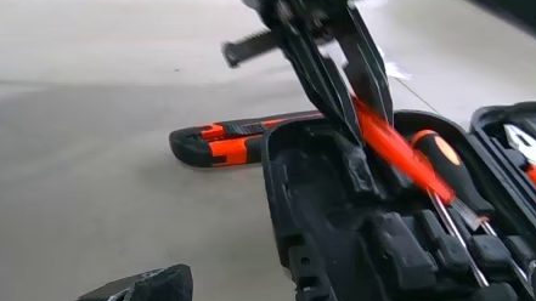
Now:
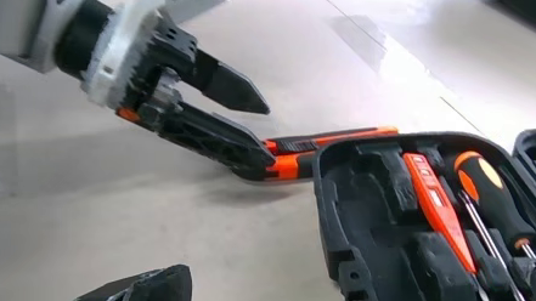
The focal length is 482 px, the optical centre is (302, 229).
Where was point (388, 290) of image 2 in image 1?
[343, 274]
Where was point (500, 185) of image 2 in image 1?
[457, 162]
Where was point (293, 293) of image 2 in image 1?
[242, 282]
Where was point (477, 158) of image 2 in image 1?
[433, 136]
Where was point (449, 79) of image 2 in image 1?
[403, 60]
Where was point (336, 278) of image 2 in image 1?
[286, 264]
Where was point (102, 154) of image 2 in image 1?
[33, 142]
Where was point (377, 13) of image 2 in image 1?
out of view
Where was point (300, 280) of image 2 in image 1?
[250, 268]
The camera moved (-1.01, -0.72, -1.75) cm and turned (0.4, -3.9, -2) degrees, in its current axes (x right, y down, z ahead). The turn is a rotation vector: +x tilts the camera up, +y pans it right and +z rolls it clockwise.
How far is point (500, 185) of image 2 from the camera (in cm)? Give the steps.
In image 1: (457, 162)
Lens distortion: small
Without the rotation = (457, 162) rotated by (-0.4, 3.9, 2) degrees = (496, 170)
Shift in y = 170 - 185 = -15 px
Pixels from centre = 170 - 229 = -59 px
Depth = (focal length * move down - pixels from centre * move ahead) / shift = (482 * (-0.72) - (-59) * (-1.75)) / (-15) = (-347.04 - 103.25) / (-15) = -450.29 / (-15) = 30.0 cm
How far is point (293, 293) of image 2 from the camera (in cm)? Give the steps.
In image 1: (242, 282)
Lens distortion: small
Without the rotation = (242, 282) rotated by (-0.4, 3.9, 2) degrees = (273, 284)
Shift in x = 273 - 293 = -20 px
Pixels from centre = 273 - 302 = -29 px
Depth = (focal length * move right - pixels from centre * move ahead) / shift = (482 * (-1.01) - (-29) * (-1.75)) / (-20) = (-486.82 - 50.75) / (-20) = -537.57 / (-20) = 26.9 cm
